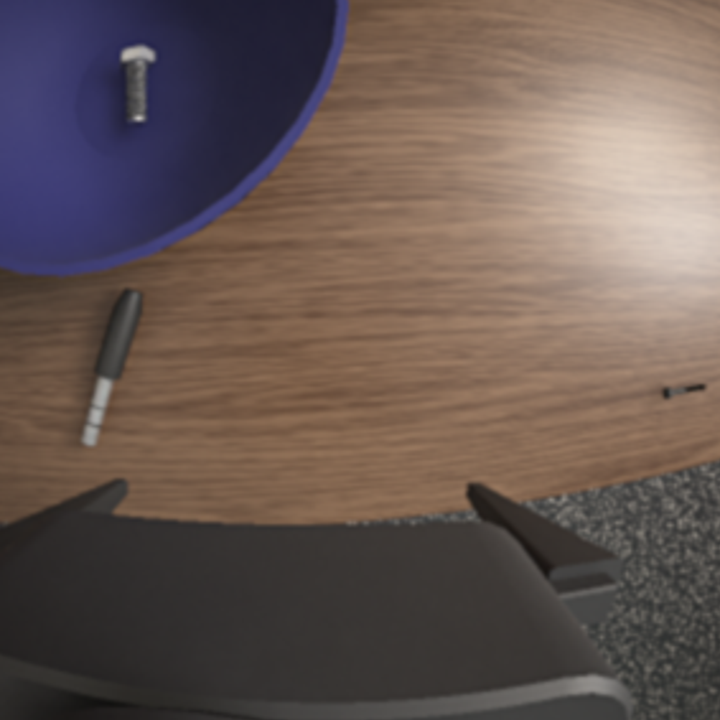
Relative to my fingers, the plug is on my left.
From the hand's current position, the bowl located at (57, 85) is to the left.
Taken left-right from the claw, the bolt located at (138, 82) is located 6.0cm to the left.
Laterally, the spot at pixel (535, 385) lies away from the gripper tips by 9.3cm to the right.
